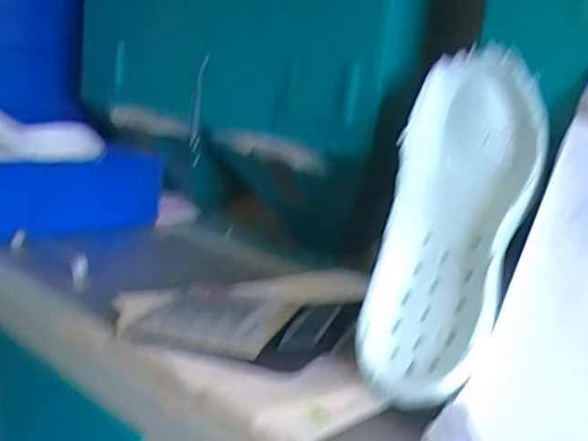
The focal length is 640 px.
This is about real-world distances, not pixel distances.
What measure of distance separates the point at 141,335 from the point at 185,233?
1.759 feet

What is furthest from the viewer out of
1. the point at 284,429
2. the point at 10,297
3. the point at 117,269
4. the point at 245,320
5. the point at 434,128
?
the point at 117,269

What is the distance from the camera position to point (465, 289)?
521 mm

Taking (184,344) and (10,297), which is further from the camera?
(10,297)

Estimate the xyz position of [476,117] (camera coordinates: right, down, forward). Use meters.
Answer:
(0.176, -0.100, 0.617)

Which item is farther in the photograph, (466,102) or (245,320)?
(466,102)

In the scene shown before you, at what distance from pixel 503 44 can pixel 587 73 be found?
0.272 feet

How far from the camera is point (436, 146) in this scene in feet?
2.027

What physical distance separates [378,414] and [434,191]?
209 millimetres

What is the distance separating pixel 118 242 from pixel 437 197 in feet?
1.796

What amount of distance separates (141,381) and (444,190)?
1.019ft

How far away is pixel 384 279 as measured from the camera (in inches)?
21.49

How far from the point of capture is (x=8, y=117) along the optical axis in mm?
1072

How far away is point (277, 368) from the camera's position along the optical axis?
0.510 meters

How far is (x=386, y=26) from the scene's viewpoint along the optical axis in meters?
0.739

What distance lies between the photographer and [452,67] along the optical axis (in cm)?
64.8

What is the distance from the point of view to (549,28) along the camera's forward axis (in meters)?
0.600

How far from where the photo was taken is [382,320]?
536 mm

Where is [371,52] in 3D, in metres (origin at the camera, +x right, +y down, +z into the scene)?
(0.091, -0.197, 0.753)

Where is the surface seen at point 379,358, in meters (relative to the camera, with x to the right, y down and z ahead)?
(0.069, 0.111, 0.516)

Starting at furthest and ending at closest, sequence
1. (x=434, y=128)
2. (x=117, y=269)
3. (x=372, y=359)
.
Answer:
(x=117, y=269) → (x=434, y=128) → (x=372, y=359)

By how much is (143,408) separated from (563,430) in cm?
30.8

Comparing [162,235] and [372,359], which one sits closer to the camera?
[372,359]
